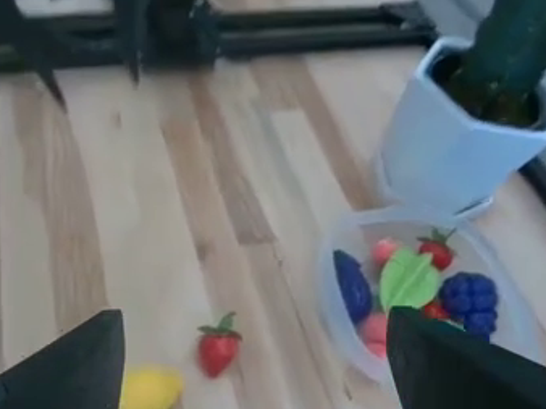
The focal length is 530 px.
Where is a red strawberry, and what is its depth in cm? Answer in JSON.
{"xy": [222, 340], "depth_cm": 42.3}
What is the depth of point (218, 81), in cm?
65.6
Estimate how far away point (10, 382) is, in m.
0.073
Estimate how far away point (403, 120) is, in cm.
50.9
